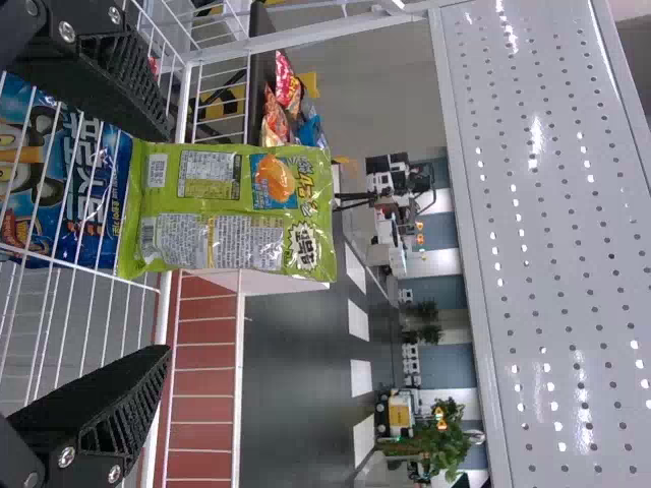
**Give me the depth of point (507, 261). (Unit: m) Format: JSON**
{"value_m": 0.391}

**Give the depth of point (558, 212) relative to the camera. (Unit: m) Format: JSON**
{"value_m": 0.394}

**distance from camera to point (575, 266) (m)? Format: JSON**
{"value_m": 0.377}

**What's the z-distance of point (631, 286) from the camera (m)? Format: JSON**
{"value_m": 0.362}

